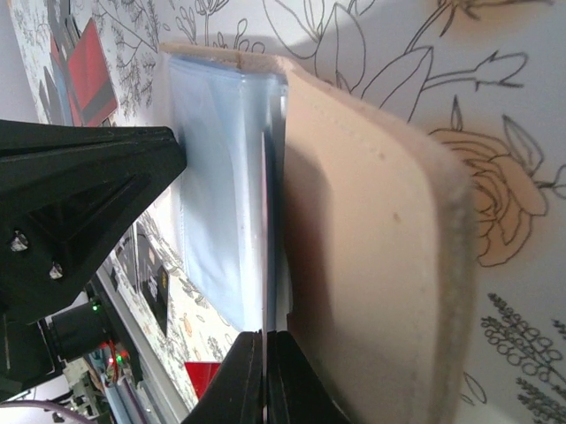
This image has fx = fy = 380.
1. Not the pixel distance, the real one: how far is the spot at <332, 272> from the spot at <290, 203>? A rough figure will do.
Straight line: 22 mm.
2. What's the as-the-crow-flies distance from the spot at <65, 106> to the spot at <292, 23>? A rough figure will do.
About 341 mm apart.
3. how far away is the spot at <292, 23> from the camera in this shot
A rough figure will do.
It's roughly 94 mm from the lens.
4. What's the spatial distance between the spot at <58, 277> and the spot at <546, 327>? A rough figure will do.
It's about 147 mm.
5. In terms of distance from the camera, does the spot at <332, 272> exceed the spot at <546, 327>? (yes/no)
yes
